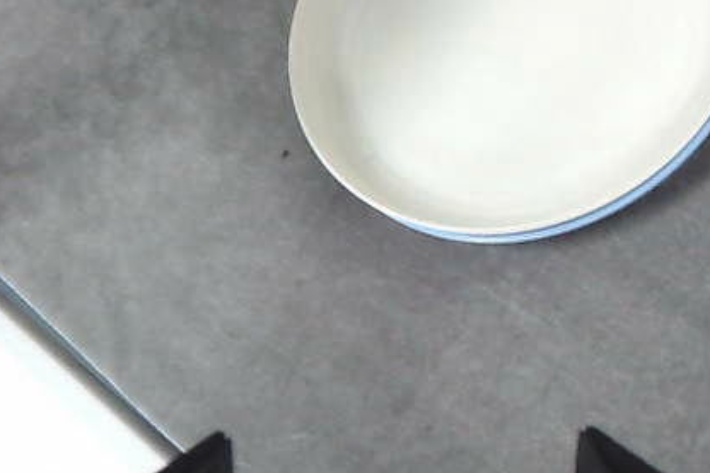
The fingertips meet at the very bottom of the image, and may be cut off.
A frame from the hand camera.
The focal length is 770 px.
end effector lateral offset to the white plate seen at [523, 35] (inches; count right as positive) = +2.3
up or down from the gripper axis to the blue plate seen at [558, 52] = up
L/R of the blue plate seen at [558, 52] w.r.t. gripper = right
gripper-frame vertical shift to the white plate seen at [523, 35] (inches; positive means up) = +1.7
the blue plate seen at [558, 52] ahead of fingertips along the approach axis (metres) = 0.263
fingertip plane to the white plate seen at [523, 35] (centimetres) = 27.7
